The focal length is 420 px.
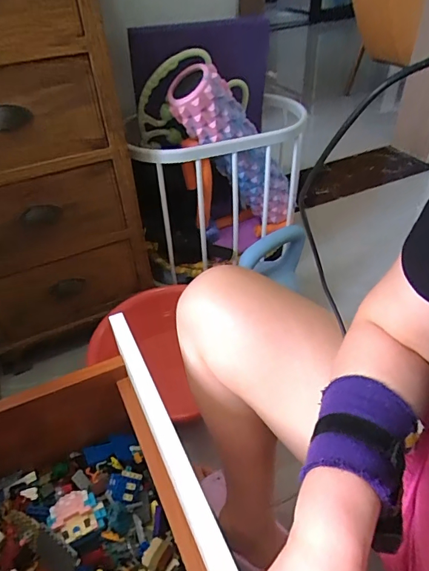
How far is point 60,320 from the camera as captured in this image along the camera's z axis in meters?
0.95

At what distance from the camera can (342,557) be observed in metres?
0.28

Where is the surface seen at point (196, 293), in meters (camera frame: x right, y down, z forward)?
(-0.022, 0.009, 0.503)

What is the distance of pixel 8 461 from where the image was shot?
59.7 cm

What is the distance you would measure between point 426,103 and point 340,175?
0.59 m

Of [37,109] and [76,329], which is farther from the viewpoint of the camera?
[76,329]

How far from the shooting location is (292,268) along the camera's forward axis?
3.308ft

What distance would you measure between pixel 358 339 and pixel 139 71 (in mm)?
755

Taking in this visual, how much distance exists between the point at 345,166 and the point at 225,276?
1320 mm

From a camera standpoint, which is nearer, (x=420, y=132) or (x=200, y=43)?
(x=200, y=43)

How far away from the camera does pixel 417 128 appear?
1797 mm

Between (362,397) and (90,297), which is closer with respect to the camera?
(362,397)

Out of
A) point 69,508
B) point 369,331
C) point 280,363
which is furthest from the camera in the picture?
point 69,508

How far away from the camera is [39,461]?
628 mm

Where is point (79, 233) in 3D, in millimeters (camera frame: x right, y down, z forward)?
(-269, -105, 834)

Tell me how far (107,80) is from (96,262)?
35.9cm

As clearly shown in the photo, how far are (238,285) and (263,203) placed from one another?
0.55 m

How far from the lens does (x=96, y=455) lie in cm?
66.3

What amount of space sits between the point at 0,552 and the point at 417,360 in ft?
1.84

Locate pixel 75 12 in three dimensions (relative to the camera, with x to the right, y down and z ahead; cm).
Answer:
(-21.1, -41.5, 63.3)

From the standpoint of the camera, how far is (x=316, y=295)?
1318 mm

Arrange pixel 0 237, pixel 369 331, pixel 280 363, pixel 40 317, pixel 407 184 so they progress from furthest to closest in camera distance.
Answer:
pixel 407 184 > pixel 40 317 > pixel 0 237 > pixel 280 363 > pixel 369 331

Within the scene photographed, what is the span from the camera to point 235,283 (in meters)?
0.51
